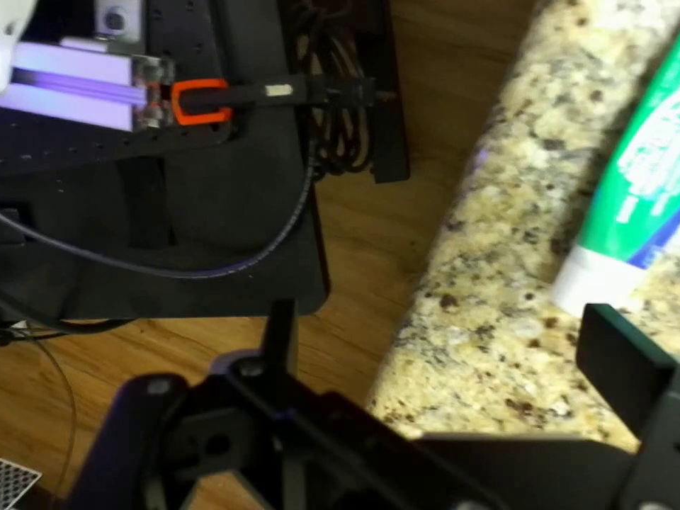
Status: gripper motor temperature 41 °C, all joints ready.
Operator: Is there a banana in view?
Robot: No, there is no banana in view.
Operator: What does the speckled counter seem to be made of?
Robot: It seems to be made of granite or a similar stone.
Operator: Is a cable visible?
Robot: Yes, a cable is visible.
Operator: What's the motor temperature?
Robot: 41 °C
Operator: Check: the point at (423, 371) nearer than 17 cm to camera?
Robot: No
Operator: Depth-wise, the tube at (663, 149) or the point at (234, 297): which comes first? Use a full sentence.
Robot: In this photo, of the tube at (663, 149) and the point at (234, 297), the one closer to the camera is the tube at (663, 149).
